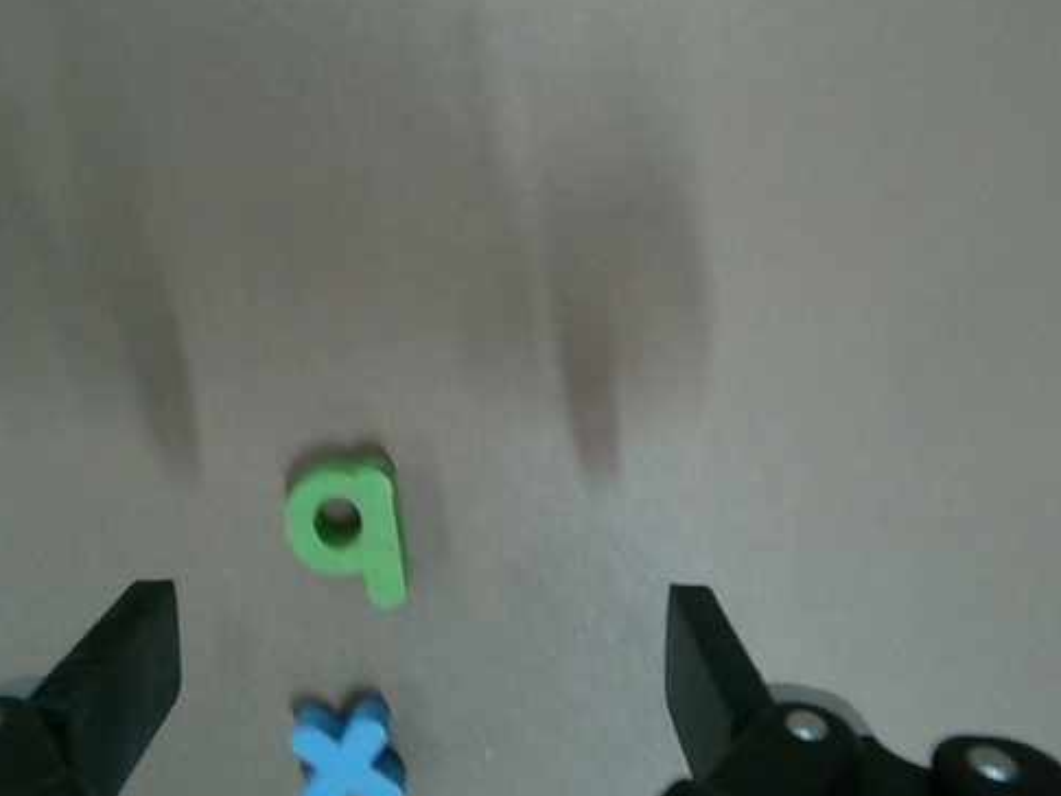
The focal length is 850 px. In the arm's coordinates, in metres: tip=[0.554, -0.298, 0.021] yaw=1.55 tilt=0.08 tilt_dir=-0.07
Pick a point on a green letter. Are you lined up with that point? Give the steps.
Green letter: at (351, 532)
Where the gripper would land: (430, 568)
Offset right in the picture ≈ -0.017 m
Offset up in the picture ≈ 0.010 m
Picture right, in the arm's axes = (cos(yaw), sin(yaw)) = (cos(1.55), sin(1.55)) = (0.021, 1.000)
Picture up, in the arm's axes = (-sin(yaw), cos(yaw)) = (-1.000, 0.021)
Move = offset right * picture right + offset up * picture up = -0.017 * (0.021, 1.000) + 0.010 * (-1.000, 0.021) = (-0.010, -0.017) m
Target = tip + move = (0.554, -0.298) + (-0.010, -0.017) = (0.544, -0.315) m
Length of the move = sqrt((-0.010)^2 + (-0.017)^2) = 0.01972 m
Lined up (within 0.02 m)? 0.01972 < 0.02, so yes
